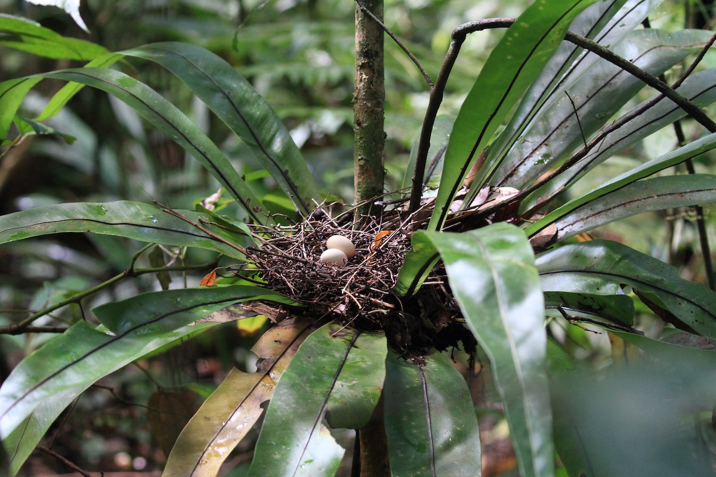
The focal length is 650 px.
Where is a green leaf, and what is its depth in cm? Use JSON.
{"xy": [170, 128], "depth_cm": 79.2}
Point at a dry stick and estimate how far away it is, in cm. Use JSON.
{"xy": [438, 99], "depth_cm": 63.3}
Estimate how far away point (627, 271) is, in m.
0.676
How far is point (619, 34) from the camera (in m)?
0.796
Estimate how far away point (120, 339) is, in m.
0.591
